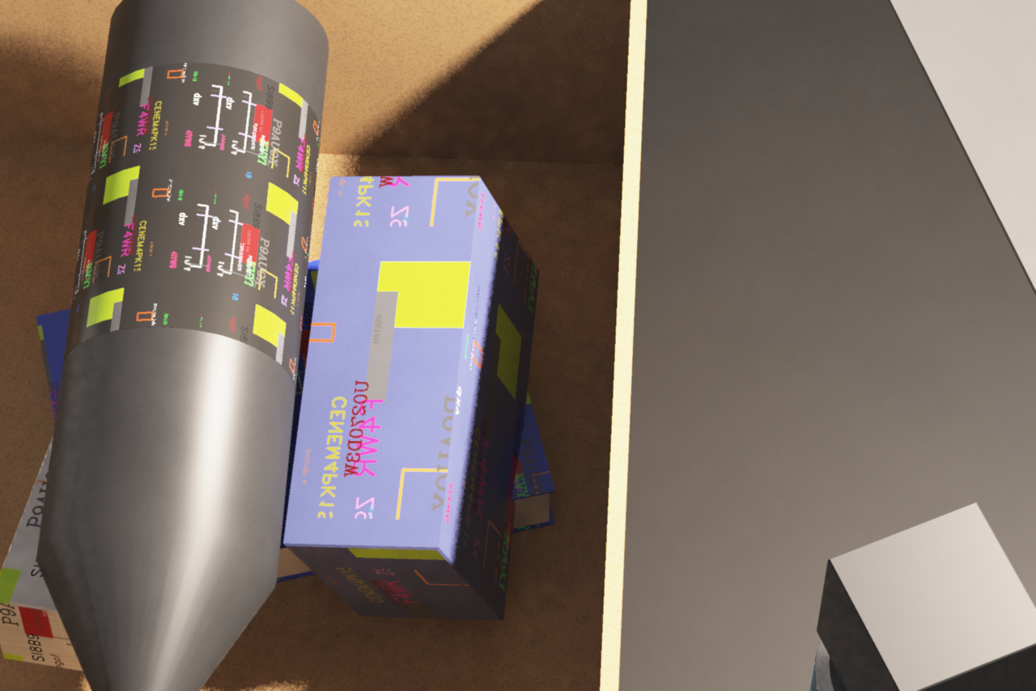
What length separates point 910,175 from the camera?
137.6 cm

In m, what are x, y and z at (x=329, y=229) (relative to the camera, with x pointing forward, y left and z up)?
(1.217, 0.073, 0.045)

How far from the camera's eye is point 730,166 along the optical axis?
4.525 ft

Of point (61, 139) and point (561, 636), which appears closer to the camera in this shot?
point (561, 636)

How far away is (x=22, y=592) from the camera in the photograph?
119.1 cm

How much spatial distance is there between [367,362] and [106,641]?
15.2 centimetres

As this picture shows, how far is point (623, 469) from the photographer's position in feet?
3.633

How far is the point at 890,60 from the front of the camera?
4.619ft

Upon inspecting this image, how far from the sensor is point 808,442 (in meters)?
1.307

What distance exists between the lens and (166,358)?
114.5 centimetres

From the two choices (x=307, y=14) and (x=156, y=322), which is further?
(x=307, y=14)

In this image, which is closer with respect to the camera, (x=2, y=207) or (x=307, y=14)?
(x=307, y=14)

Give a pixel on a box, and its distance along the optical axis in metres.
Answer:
(413,399), 1.183 metres

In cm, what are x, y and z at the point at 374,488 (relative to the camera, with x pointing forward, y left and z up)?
(117.4, 5.4, -5.3)

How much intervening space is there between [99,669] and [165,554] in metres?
0.048

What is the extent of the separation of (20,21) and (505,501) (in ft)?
0.945

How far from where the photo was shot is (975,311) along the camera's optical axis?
1339mm

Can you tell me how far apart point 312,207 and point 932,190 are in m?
0.298
